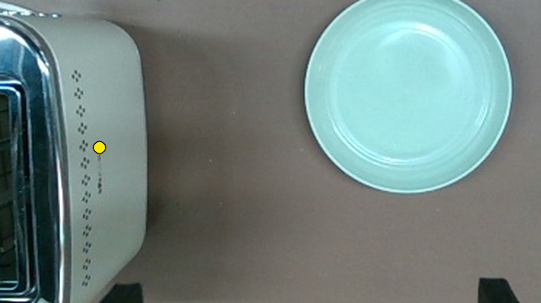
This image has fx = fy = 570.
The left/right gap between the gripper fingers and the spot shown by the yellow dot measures 19 cm to the left.
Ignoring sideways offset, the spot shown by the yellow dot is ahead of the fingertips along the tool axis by 28 cm.
